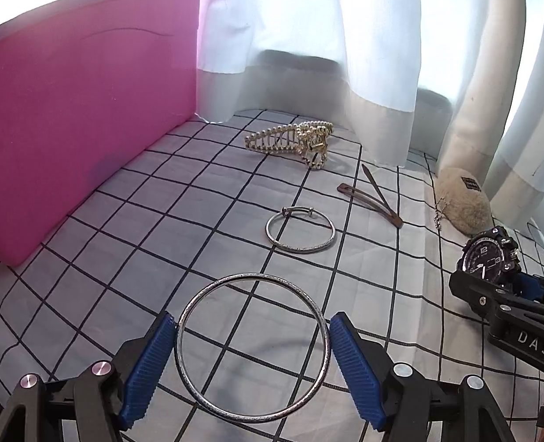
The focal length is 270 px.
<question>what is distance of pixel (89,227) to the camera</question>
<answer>197 millimeters</answer>
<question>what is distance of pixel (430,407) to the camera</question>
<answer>52 millimeters</answer>
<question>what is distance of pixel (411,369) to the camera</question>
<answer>68 millimeters</answer>
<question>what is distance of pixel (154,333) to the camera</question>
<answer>87 millimeters</answer>
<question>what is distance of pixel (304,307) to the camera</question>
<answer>166 millimeters</answer>
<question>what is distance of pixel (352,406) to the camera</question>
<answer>122 millimeters</answer>
